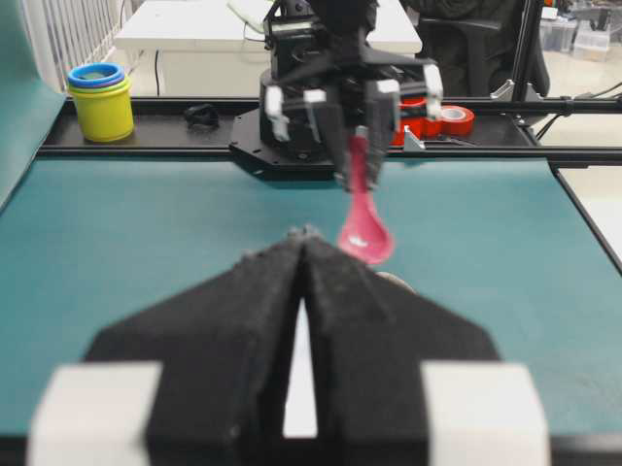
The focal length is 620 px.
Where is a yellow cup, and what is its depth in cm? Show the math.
Location: (100, 102)
Endpoints: (78, 116), (131, 107)
Apparent size = √((131 - 78)² + (116 - 107)²) = 54 px
Real size ≈ 6.9 cm
Distance from the camera = focal length · real size / apparent size = 620 · 6.9 / 54 = 79.2 cm
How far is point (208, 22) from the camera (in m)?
1.492
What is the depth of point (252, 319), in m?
0.070
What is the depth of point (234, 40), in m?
1.384
